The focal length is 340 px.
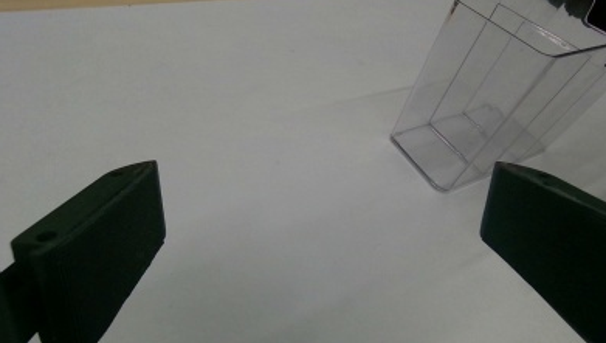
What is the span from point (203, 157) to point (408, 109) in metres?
0.140

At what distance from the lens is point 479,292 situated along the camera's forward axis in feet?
0.599

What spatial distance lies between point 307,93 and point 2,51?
0.740ft

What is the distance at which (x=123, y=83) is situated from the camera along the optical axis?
243 mm

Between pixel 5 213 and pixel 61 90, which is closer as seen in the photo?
pixel 5 213

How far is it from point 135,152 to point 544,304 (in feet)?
0.821

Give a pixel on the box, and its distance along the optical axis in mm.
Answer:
(498, 84), 173 mm

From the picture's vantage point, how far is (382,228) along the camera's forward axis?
19.9 centimetres

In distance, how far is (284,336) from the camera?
0.152m

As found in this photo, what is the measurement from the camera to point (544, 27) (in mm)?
232

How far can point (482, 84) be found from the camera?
180 millimetres

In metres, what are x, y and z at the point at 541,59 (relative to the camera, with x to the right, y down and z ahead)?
(0.108, -0.050, 0.151)

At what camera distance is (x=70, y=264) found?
2.19 inches

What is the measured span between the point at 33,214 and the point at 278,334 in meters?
0.136

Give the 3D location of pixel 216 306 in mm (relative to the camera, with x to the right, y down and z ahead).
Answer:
(-40, 62, 155)

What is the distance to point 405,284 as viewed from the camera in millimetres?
178

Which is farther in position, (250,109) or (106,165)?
(250,109)

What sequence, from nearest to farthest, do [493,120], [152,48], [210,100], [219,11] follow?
[493,120] → [210,100] → [152,48] → [219,11]
